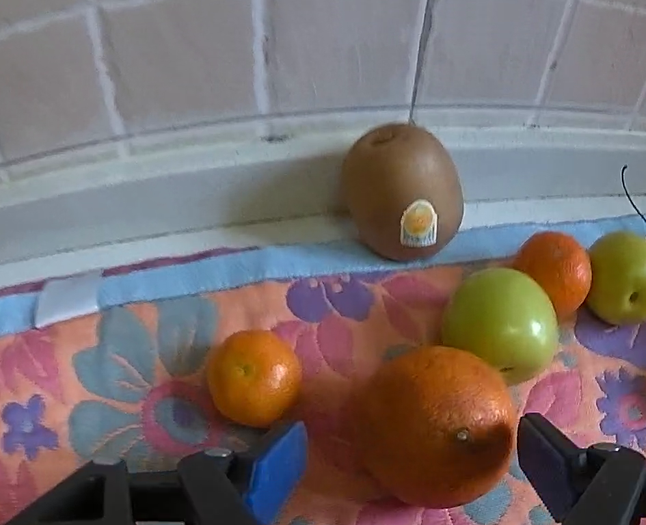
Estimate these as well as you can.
Between the flowered cloth @ (136,331) and the spot at (56,297), what's the distance?
A. 3 inches
B. 4 inches
C. 2 inches
C
Where along the depth axis is the flowered cloth @ (136,331), counting from the camera?
A. 32 inches
B. 63 inches
C. 9 inches
D. 17 inches
C
Is the spot at (334,475) less than 3.8 inches from the camera?
A. Yes
B. No
B
depth of the spot at (135,144)
A. 5 inches
B. 10 inches
B
